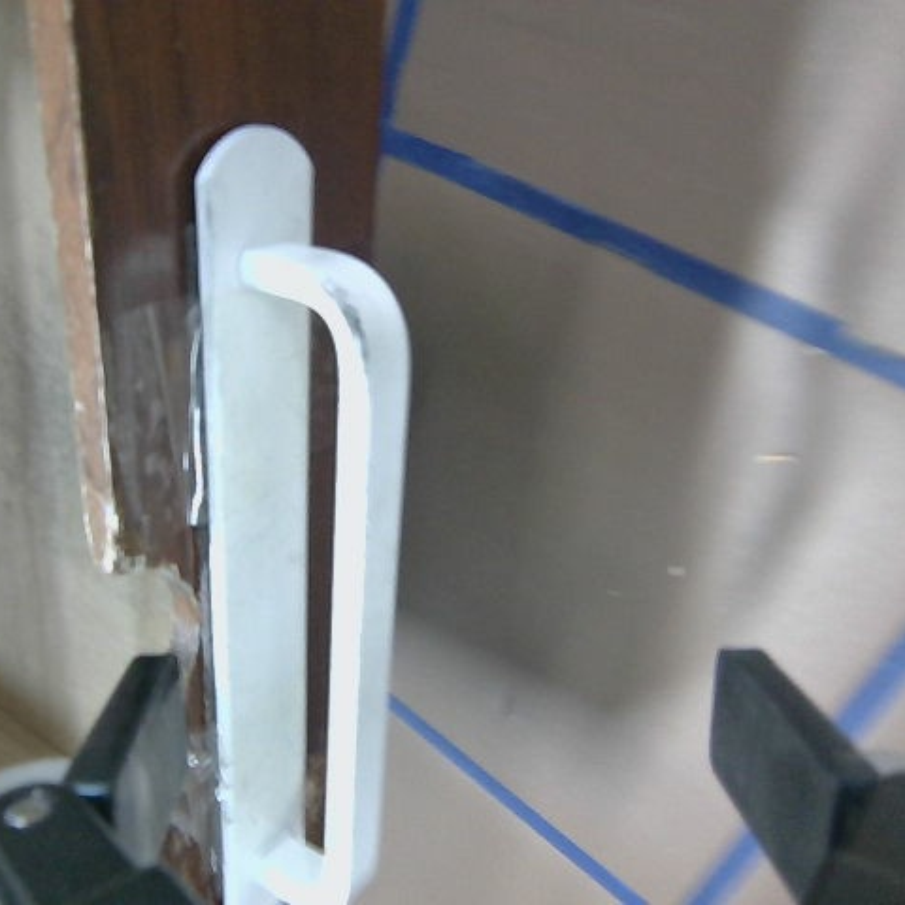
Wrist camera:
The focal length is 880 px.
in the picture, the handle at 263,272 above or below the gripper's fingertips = above
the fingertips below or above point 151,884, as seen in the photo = above
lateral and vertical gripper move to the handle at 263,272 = left 32mm, then up 69mm
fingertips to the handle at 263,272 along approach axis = 11mm
